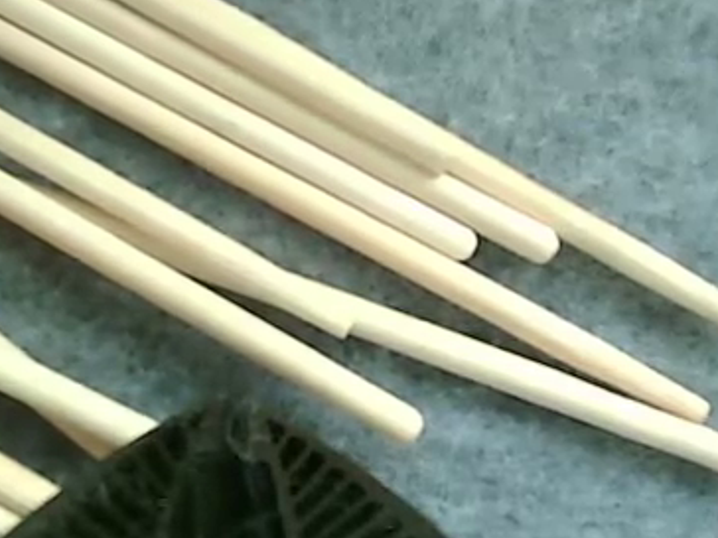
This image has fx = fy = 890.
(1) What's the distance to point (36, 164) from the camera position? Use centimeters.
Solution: 13.1 centimeters, roughly.
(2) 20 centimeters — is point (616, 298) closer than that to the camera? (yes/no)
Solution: yes
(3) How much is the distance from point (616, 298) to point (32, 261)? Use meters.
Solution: Roughly 0.092 meters in a straight line.
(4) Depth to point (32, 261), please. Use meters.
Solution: 0.136 meters or so.
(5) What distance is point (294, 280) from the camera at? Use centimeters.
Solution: Close to 13.3 centimeters.
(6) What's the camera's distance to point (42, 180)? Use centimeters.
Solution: 13.5 centimeters, roughly.
